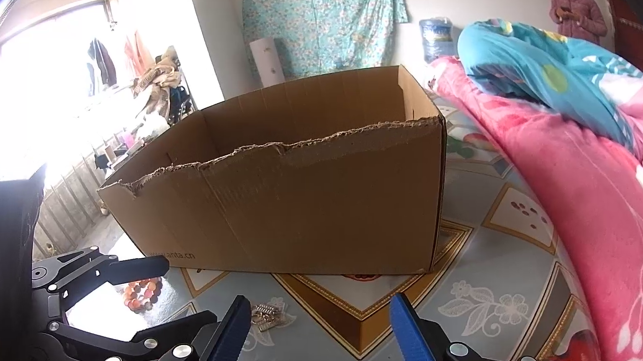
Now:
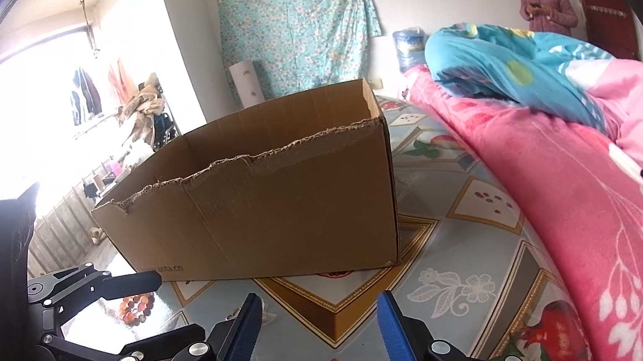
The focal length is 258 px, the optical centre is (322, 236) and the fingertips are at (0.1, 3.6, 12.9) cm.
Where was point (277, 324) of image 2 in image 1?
[297, 327]
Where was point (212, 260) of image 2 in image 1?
[226, 250]
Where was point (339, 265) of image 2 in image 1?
[367, 267]
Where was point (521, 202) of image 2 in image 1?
[554, 217]
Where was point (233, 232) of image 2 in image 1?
[254, 226]
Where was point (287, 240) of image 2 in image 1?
[315, 239]
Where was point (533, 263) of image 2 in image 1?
[565, 288]
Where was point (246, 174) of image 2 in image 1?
[277, 163]
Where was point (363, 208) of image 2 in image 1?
[405, 213]
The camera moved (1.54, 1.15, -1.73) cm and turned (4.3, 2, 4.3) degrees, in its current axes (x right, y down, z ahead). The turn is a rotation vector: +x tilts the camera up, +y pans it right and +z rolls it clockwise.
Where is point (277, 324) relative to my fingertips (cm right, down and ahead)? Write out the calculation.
In image 1: (297, 327)
Lens distortion: small
Corrected for the turn = (297, 327) rotated by (-4.3, -2, -4.3) degrees = (295, 352)
Disparity in y = 352 − 324 = 28 px
Pixels from centre = 352 − 236 = 116 px
Depth = (focal length × move down − pixels from centre × move ahead) ÷ disparity = (258 × 1.15 − 116 × (-1.73)) ÷ 28 = (296.7 − (-200.68)) ÷ 28 = 497.38 ÷ 28 = 17.8 cm
Right of the camera ≈ -3.3 cm
Down from the camera ≈ 6.5 cm
Offset = (right, down, depth) − fingertips = (-3.3, 6.5, 17.8) − (0.1, 3.6, 12.9) = (-3.4, 2.9, 4.9) cm
Between the fingers? no
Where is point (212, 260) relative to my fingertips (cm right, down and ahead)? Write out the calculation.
In image 1: (226, 250)
Lens distortion: small
Corrected for the turn = (226, 250) rotated by (-4.3, -2, -4.3) degrees = (217, 278)
Disparity in y = 278 − 260 = 18 px
Pixels from centre = 278 − 236 = 42 px
Depth = (focal length × move down − pixels from centre × move ahead) ÷ disparity = (258 × 1.15 − 42 × (-1.73)) ÷ 18 = (296.7 − (-72.66)) ÷ 18 = 369.36 ÷ 18 = 20.5 cm
Right of the camera ≈ -9.5 cm
Down from the camera ≈ 2.1 cm
Offset = (right, down, depth) − fingertips = (-9.5, 2.1, 20.5) − (0.1, 3.6, 12.9) = (-9.6, -1.5, 7.6) cm
Between the fingers? no
